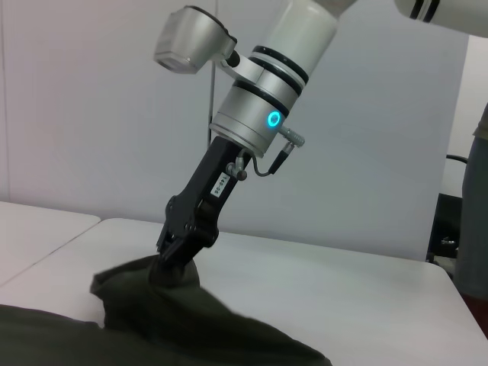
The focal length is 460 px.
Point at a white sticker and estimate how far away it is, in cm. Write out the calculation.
Position in the image: (217, 190)
Endpoints: (214, 195), (226, 174)
Span in pixels = √((226 - 214)² + (195 - 174)²) = 24 px
True span ≈ 2.4 cm
Depth = focal length · true span / span in pixels = 460 · 2.4 / 24 = 46.0 cm
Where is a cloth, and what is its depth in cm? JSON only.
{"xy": [163, 320], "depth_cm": 46.9}
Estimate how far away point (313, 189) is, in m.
0.791
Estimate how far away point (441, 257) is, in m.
2.323
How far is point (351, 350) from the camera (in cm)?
50.5
